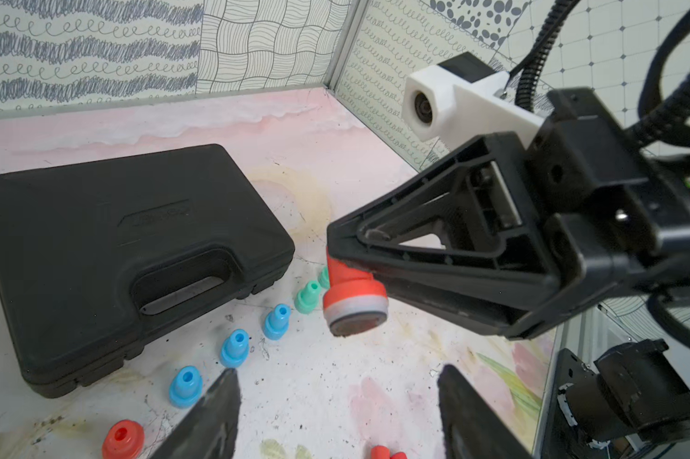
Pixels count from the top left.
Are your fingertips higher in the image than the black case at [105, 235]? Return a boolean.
false
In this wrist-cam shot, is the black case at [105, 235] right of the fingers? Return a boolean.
false
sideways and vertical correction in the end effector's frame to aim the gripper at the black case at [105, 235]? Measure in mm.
left by 206 millimeters / down by 54 millimeters
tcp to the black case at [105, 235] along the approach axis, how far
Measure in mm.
171 millimeters
